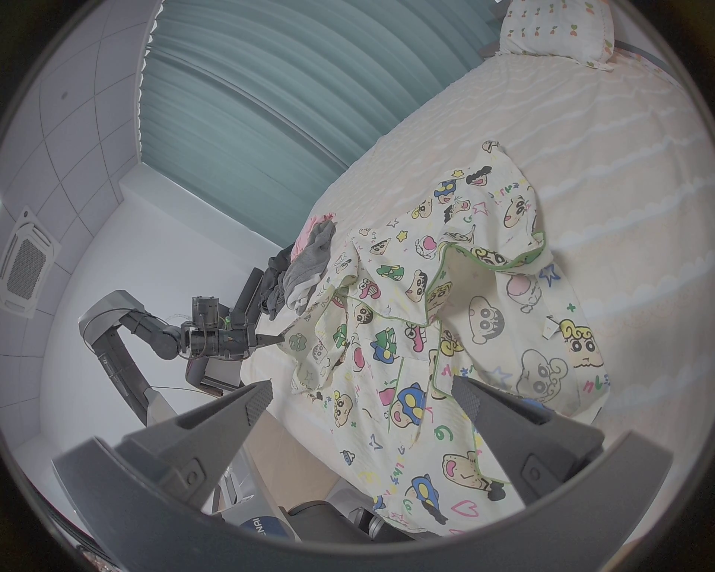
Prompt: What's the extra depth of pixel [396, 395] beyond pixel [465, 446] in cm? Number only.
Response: 8.3

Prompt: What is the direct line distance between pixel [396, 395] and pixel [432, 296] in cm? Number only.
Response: 12.3

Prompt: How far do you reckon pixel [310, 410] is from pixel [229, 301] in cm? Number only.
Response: 266.7

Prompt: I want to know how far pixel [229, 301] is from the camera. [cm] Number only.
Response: 237.4

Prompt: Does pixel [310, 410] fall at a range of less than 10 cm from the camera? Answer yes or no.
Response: no

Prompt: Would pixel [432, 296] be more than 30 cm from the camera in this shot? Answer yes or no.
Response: no

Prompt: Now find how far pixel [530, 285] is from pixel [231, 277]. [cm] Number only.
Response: 302.3

